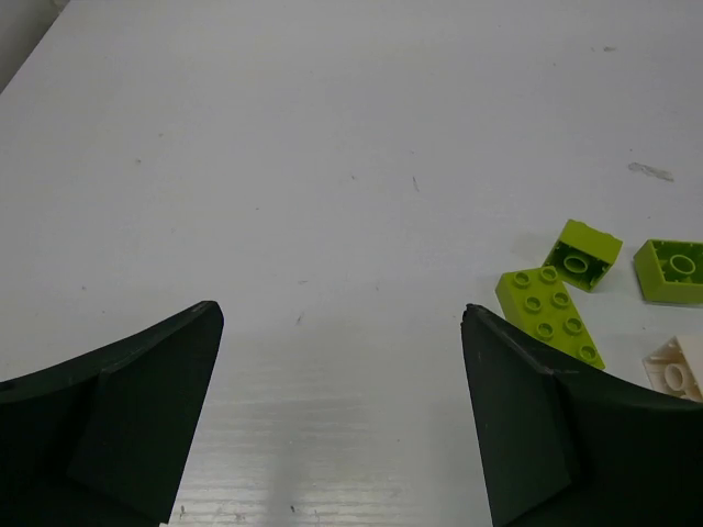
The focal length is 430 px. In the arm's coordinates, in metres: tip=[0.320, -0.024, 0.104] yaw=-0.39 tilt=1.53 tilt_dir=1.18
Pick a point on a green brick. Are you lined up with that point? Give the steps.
Green brick: pixel (584, 251)
Going straight down, the gripper lands at: (342, 407)
Error right in the image ≈ 0.135 m
Error up in the image ≈ 0.076 m
Image right, in the arm's axes = (cos(yaw), sin(yaw)) = (cos(-0.39), sin(-0.39)) = (0.925, -0.380)
Image up, in the arm's axes = (-sin(yaw), cos(yaw)) = (0.380, 0.925)
Move = error right × image right + error up × image up = 0.135 × (0.925, -0.380) + 0.076 × (0.380, 0.925) = (0.154, 0.019) m
New position = tip + move = (0.320, -0.024) + (0.154, 0.019) = (0.474, -0.005) m
Length of the move = √(0.154² + 0.019²) = 0.155 m
Lined up (within 0.02 m)? 0.155 ≥ 0.02, so no
